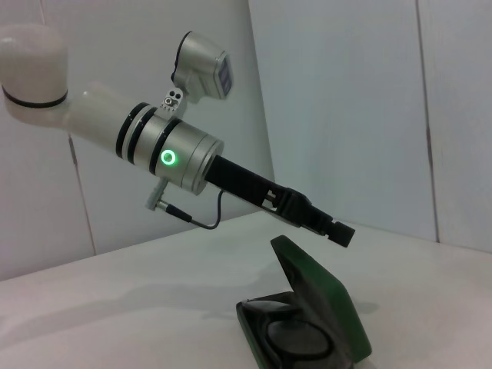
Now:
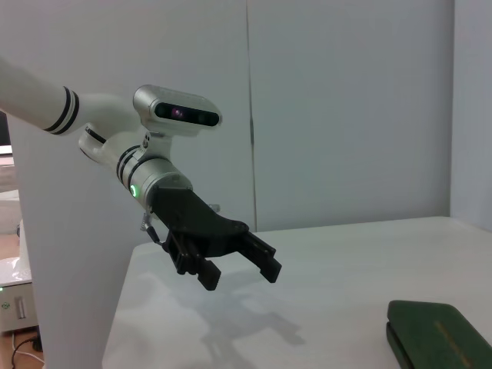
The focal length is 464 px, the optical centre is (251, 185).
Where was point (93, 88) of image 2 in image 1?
out of view
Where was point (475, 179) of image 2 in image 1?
[294, 169]
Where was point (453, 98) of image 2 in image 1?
[264, 100]
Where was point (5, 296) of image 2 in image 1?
out of view
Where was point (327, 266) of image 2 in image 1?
[172, 274]
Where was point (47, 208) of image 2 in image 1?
out of view
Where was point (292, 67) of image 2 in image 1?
[105, 83]
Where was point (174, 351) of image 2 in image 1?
out of view
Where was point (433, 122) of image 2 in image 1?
[252, 123]
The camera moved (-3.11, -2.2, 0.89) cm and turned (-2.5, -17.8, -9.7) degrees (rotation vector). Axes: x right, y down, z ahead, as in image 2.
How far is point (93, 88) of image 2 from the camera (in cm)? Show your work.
Same point in image 1: out of view, so can't triangulate
Depth by eye ≈ 75.0 cm
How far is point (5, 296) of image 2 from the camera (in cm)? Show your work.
Same point in image 1: out of view, so can't triangulate
Depth by eye ≈ 193.9 cm
